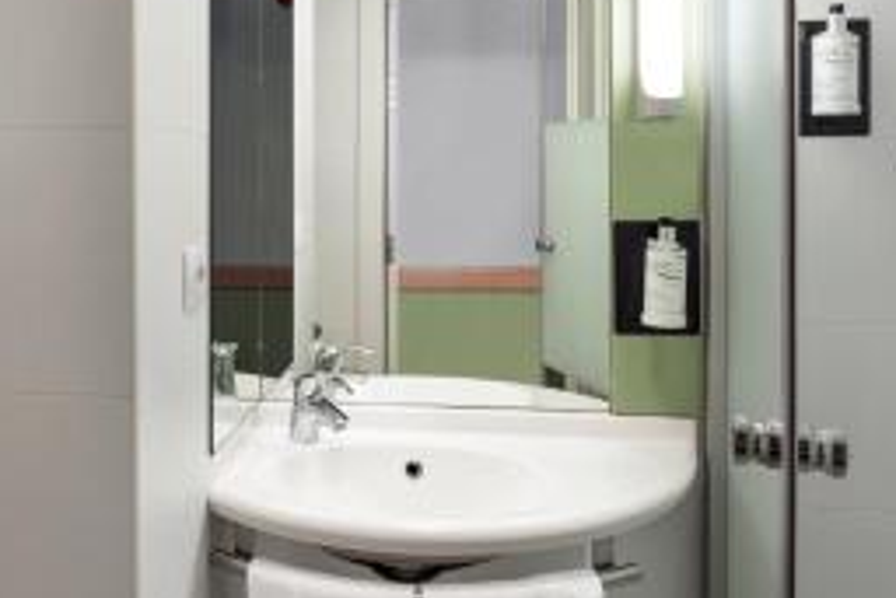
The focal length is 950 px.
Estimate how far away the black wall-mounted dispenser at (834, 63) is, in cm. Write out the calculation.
Edge pixels: (835, 4), (835, 137)
Physical size ≈ 17.5 cm
Size in the image = 137 - 4 = 133 px
Depth = focal length × physical size / size in the image = 950 × 17.5 / 133 = 125.0 cm
